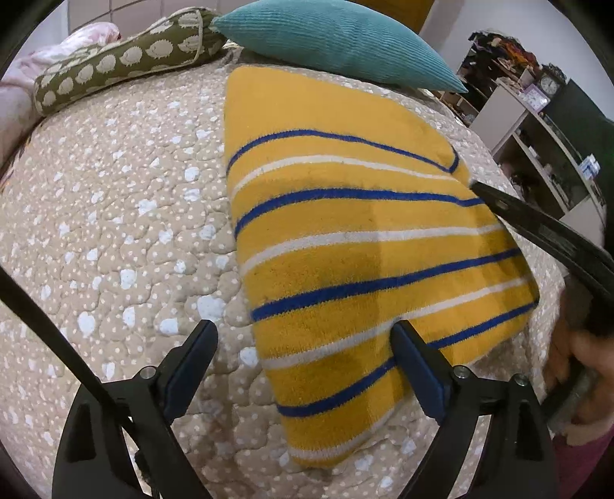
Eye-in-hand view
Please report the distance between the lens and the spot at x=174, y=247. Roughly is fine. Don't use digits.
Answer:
Fourteen centimetres
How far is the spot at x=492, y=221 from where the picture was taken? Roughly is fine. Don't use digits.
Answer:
Fourteen centimetres
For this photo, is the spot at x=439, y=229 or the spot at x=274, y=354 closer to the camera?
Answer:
The spot at x=274, y=354
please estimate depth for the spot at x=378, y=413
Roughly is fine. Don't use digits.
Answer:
Nine centimetres
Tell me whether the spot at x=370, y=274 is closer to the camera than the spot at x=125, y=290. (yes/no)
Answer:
Yes
